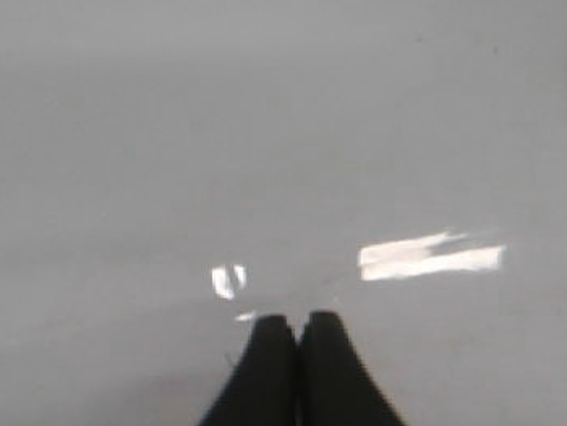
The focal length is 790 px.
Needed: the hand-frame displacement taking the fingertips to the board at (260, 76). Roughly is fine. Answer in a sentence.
The fingertips will meet the board at (260, 76) after a gripper-frame move of 1 cm to the left, 3 cm up and 5 cm forward.
